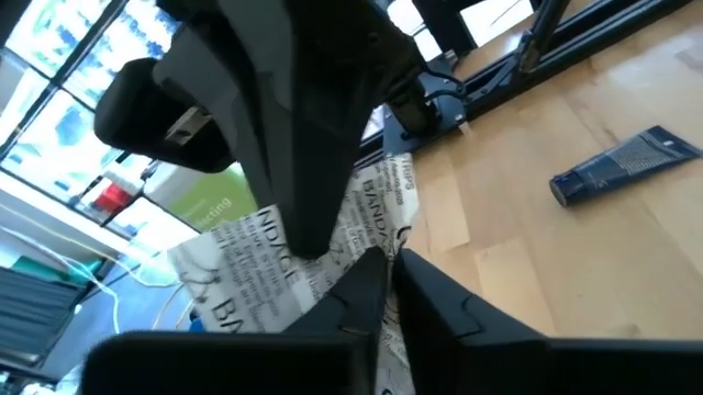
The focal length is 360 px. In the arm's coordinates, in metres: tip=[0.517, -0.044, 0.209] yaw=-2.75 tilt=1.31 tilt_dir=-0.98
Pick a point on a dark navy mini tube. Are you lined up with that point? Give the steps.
Dark navy mini tube: pixel (653, 151)
Where the gripper would land, going straight down: (387, 262)
Gap right in the picture ≈ 0.151 m
Gap up in the picture ≈ 0.178 m
Picture right, in the arm's axes = (cos(yaw), sin(yaw)) = (cos(-2.75), sin(-2.75)) = (-0.924, -0.382)
Picture up, in the arm's axes = (-sin(yaw), cos(yaw)) = (0.382, -0.924)
Move = gap right × picture right + gap up × picture up = 0.151 × (-0.924, -0.382) + 0.178 × (0.382, -0.924) = (-0.072, -0.222) m
Target = tip + move = (0.517, -0.044) + (-0.072, -0.222) = (0.445, -0.266) m
Length of the move = √((-0.072)² + (-0.222)²) = 0.233 m
Lined up (within 0.02 m)? 0.233 ≥ 0.02, so no
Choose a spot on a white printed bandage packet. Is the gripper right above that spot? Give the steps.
White printed bandage packet: pixel (255, 285)
Where the gripper would land, going straight down: (387, 262)
Gap right in the picture ≈ -0.029 m
Gap up in the picture ≈ -0.012 m
Picture right, in the arm's axes = (cos(yaw), sin(yaw)) = (cos(-2.75), sin(-2.75)) = (-0.924, -0.382)
Picture up, in the arm's axes = (-sin(yaw), cos(yaw)) = (0.382, -0.924)
Move = gap right × picture right + gap up × picture up = -0.029 × (-0.924, -0.382) + (-0.012) × (0.382, -0.924) = (0.022, 0.022) m
Target = tip + move = (0.517, -0.044) + (0.022, 0.022) = (0.539, -0.022) m
Length of the move = √(0.022² + 0.022²) = 0.031 m
Lined up (within 0.02 m)? 0.031 ≥ 0.02, so no
